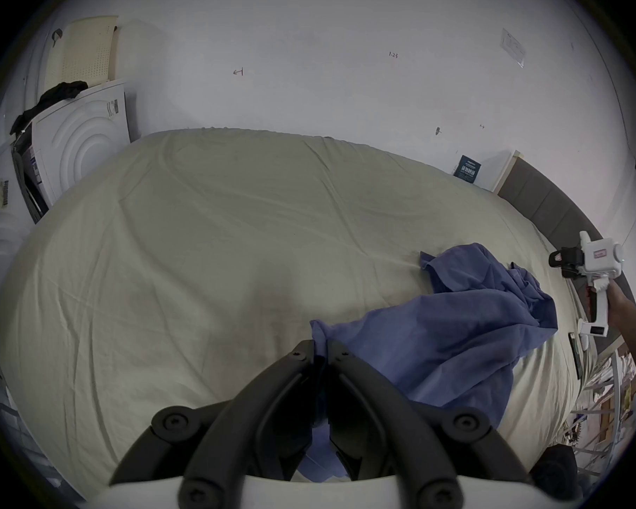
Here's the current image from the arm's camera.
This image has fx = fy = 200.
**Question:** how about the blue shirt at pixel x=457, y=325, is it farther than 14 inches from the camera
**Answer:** Nope

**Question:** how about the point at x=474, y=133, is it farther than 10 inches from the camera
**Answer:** Yep

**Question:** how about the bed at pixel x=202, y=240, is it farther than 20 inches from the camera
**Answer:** Nope

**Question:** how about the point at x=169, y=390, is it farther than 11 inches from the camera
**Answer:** Nope

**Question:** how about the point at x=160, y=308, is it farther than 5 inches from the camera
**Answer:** Yep

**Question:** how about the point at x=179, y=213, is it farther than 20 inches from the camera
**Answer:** Nope

